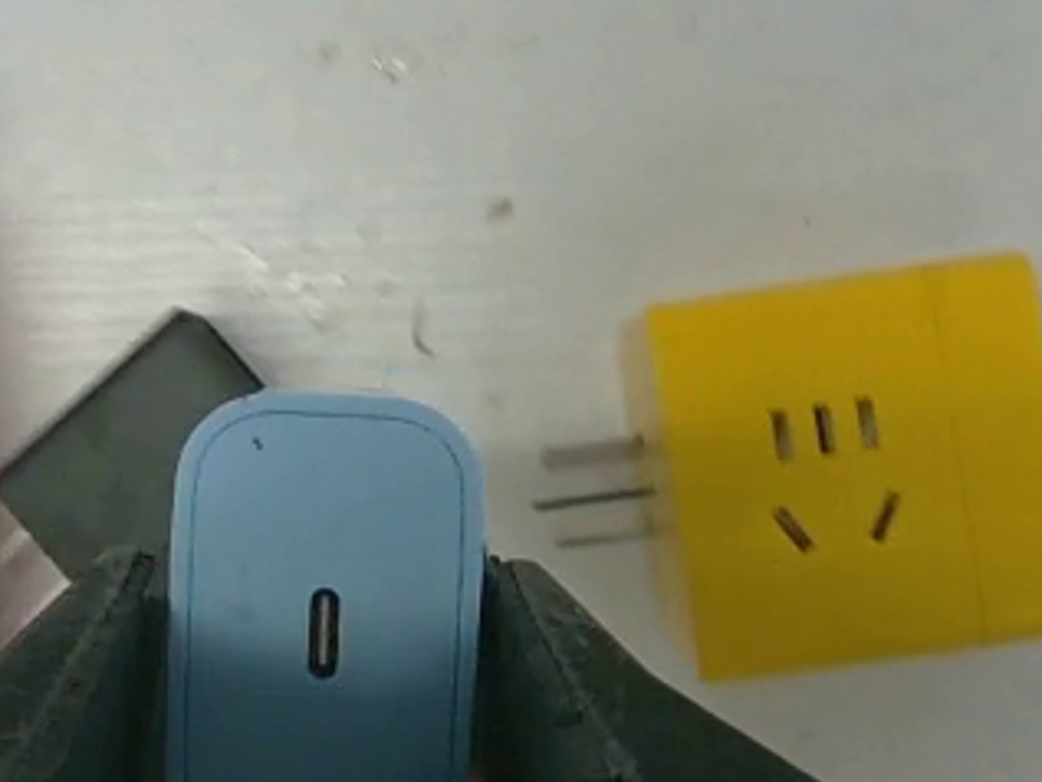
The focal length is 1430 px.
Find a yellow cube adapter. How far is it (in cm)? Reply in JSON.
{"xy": [843, 399], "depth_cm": 21.5}
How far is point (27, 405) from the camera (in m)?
0.288
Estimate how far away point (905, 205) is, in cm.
27.2
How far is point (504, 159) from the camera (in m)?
0.279
